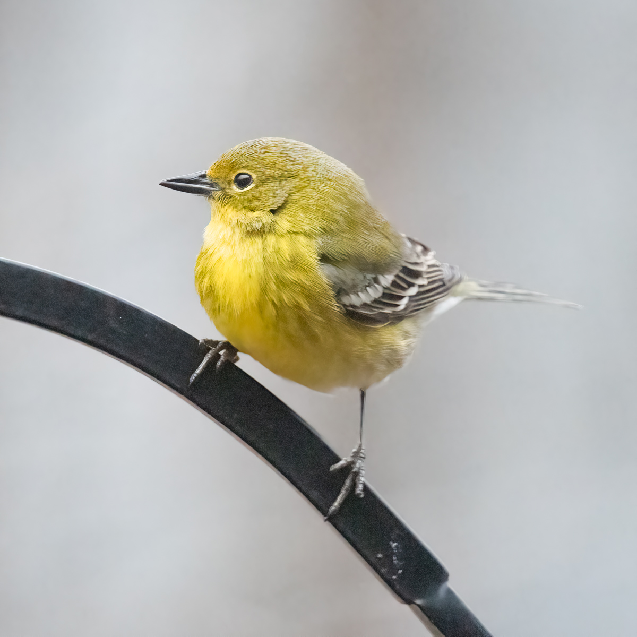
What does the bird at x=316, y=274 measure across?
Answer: 56 mm
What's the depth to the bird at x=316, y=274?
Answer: 206 mm
